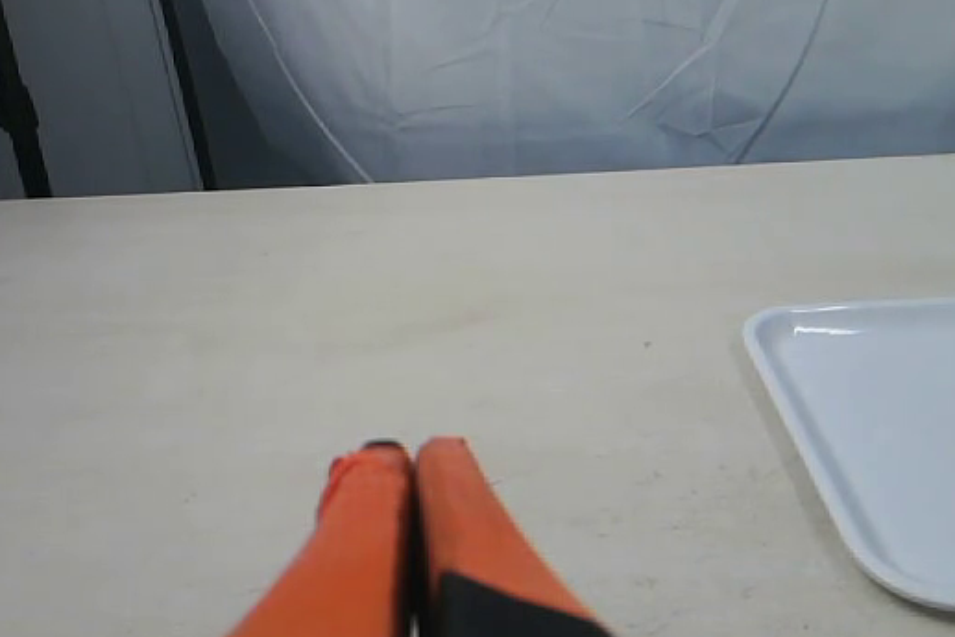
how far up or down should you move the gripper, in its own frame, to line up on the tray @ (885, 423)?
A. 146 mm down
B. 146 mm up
A
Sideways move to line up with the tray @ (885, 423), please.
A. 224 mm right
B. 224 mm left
A
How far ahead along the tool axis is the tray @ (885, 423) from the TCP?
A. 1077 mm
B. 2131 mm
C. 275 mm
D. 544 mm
C
